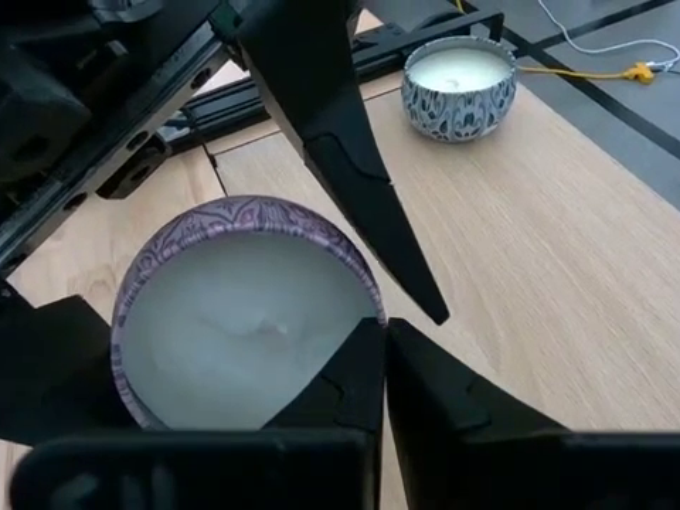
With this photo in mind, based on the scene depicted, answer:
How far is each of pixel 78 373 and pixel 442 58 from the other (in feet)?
0.806

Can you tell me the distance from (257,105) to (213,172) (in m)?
0.106

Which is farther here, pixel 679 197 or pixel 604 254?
pixel 679 197

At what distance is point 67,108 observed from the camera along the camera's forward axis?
0.275 ft

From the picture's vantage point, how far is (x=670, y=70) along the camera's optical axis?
1.867 meters

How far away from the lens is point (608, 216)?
221 millimetres

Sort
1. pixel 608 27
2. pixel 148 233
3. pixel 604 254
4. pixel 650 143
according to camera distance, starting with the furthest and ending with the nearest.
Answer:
pixel 608 27
pixel 650 143
pixel 148 233
pixel 604 254

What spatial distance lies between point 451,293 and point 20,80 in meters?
0.175

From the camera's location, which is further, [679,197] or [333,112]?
[679,197]

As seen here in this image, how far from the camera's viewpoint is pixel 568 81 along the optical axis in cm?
192.9

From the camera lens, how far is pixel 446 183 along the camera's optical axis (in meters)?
0.250

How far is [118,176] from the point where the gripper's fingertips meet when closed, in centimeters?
7.7

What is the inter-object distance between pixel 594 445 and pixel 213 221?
8.5cm

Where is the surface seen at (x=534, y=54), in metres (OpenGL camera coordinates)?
(0.890, 0.915, -2.092)

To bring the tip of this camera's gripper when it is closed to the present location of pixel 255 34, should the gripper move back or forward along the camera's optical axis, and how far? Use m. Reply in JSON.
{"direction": "back", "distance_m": 0.025}

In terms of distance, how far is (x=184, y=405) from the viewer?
10.4cm

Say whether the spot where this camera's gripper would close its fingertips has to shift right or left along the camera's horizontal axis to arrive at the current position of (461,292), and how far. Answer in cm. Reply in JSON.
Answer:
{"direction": "right", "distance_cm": 4.5}

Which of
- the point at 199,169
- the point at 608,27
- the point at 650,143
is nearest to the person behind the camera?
the point at 199,169

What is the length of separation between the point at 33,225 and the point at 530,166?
9.04 inches

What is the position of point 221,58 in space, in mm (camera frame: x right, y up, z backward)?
(-27, 44, -103)

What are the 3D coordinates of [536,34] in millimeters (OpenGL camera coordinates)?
(943, 1059, -2200)

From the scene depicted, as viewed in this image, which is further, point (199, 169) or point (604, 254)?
point (199, 169)

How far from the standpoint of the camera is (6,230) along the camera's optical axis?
3.98 inches

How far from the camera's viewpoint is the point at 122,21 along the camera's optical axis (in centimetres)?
9.3

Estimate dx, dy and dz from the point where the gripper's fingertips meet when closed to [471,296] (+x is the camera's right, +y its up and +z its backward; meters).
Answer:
(0.049, 0.000, -0.097)

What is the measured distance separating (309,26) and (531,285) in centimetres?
16.0

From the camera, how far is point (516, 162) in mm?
252
